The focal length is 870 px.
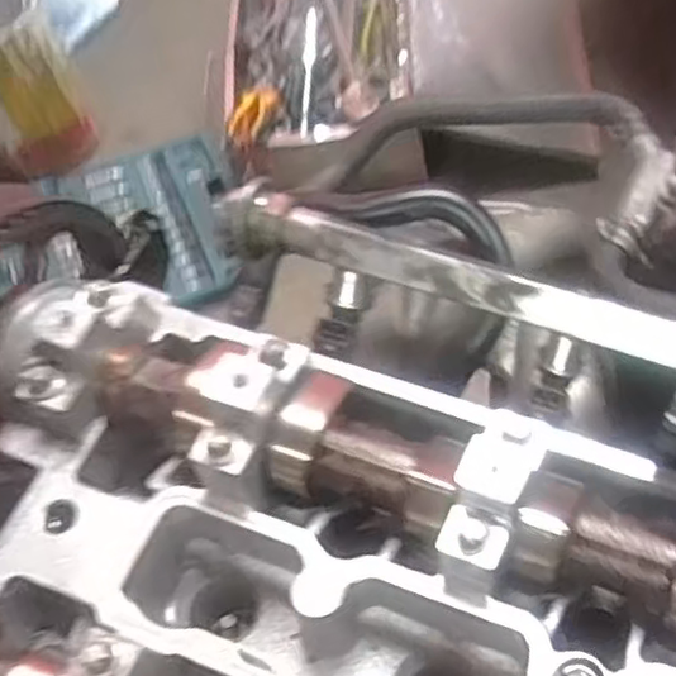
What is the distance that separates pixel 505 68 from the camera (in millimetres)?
1203

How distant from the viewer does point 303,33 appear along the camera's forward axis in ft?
4.146

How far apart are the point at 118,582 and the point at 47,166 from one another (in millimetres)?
1115

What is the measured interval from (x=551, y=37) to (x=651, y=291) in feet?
3.354

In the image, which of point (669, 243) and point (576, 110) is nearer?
point (669, 243)

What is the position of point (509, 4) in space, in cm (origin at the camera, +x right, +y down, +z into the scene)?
(24.3, -45.1, 126.6)

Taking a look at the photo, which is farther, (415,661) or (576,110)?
(576,110)

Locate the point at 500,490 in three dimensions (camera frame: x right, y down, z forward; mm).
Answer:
(51, 48, 268)

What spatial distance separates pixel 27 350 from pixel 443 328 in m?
0.167

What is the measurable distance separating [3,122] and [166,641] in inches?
43.43

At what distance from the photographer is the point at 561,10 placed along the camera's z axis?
129.8cm

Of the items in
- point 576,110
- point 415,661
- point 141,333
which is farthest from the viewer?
point 576,110

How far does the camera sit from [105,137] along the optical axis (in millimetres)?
1361

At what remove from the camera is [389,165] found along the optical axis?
118.7 centimetres

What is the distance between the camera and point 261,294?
45.1cm

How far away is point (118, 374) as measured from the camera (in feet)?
1.125

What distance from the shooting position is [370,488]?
12.17 inches

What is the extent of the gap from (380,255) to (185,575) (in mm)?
148

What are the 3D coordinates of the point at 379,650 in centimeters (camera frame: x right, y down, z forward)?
(1.5, 11.7, 31.5)

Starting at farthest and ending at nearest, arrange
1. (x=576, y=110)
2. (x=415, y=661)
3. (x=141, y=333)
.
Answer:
(x=576, y=110)
(x=141, y=333)
(x=415, y=661)

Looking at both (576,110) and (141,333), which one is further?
(576,110)

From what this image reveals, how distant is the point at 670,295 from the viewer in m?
0.338

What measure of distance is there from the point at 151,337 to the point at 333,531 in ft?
0.351
